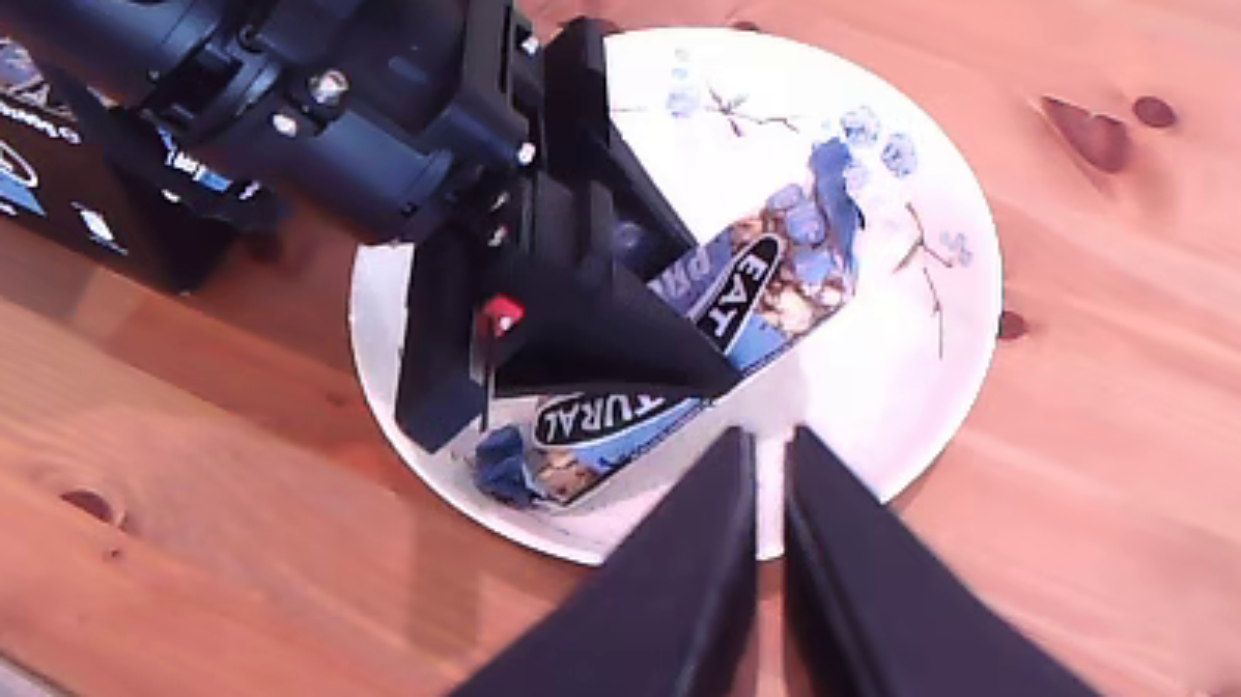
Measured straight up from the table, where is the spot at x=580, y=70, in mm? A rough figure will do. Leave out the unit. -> 117
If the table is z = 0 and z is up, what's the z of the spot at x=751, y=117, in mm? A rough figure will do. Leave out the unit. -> 17
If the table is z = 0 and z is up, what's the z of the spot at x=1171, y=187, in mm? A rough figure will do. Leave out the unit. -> 0
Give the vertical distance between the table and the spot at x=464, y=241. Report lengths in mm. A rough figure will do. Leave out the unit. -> 128
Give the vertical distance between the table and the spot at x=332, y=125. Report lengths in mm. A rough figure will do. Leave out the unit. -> 157
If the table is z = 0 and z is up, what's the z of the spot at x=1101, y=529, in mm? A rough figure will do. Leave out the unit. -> 0
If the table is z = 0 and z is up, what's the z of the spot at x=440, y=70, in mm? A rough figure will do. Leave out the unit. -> 155
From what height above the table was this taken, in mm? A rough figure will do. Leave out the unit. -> 380
